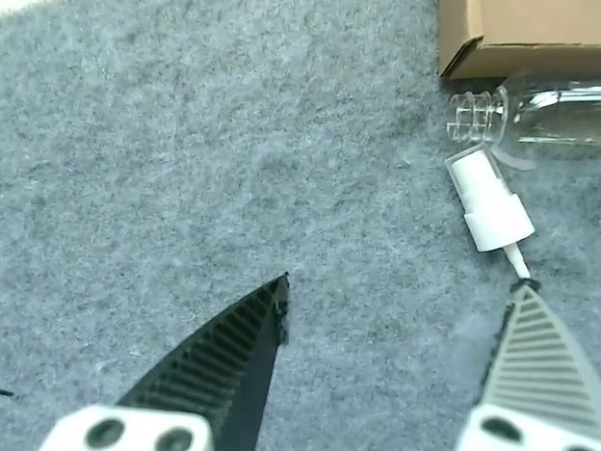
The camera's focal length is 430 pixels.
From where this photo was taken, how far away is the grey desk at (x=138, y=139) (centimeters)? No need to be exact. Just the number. 20
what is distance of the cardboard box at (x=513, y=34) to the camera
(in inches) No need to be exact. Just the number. 6
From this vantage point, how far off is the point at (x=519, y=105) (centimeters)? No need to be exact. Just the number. 16
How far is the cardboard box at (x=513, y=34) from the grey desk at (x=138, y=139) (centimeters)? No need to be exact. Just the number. 16
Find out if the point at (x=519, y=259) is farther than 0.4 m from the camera no
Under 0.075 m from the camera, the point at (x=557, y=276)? no
